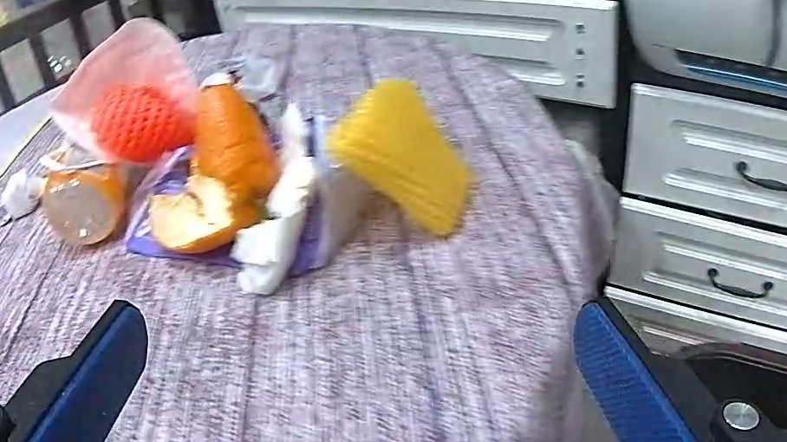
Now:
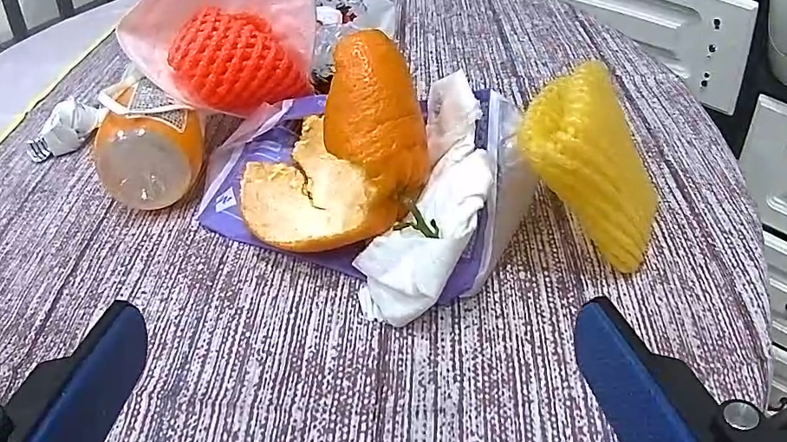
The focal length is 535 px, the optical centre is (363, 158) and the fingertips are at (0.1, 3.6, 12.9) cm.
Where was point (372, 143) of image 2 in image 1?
[225, 162]
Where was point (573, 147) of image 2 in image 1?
[359, 141]
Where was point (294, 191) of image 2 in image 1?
[191, 213]
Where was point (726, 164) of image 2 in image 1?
[549, 142]
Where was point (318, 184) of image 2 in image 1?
[208, 206]
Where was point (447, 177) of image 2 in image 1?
[284, 179]
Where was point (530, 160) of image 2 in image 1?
[335, 156]
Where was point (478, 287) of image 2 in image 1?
[324, 260]
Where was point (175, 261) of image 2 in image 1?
[110, 277]
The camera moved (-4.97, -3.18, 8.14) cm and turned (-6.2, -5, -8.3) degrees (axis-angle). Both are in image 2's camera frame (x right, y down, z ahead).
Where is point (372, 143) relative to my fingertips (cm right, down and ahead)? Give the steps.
Match in image 1: (225, 162)
Lens distortion: small
Corrected for the turn = (225, 162) rotated by (6.2, 5, 8.3) degrees = (278, 88)
Disparity in x = 278 − 372 = -94 px
Pixels from centre = 278 − 363 = -85 px
Depth = (focal length × move right − pixels from centre × move ahead) / disparity = (535 × (-4.97) − (-85) × 8.14) / (-94) = (-2658.95 − (-691.9)) / (-94) = -1967.05 / (-94) = 20.9 cm
Right of the camera = (x − centre x) × depth / focal length = (372 − 363) × 20.9 / 535 = 0.4 cm
Down from the camera = (y − centre y) × depth / focal length = (143 − 158) × 20.9 / 535 = -0.6 cm
Offset = (right, down, depth) − fingertips = (0.4, -0.6, 20.9) − (0.1, 3.6, 12.9) = (0.3, -4.2, 8.0) cm
If I closed now, would that point be between the fingertips? no
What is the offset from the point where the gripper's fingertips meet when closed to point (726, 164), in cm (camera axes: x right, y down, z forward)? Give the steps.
Match in image 1: (549, 142)
Lens distortion: too large to triangulate
Depth ≈ 26.4 cm
Right of the camera ≈ 21.5 cm
Down from the camera ≈ 0.3 cm
Offset = (right, down, depth) − fingertips = (21.5, 0.3, 26.4) − (0.1, 3.6, 12.9) = (21.4, -3.3, 13.5) cm
If I closed now, would that point be between the fingertips? no
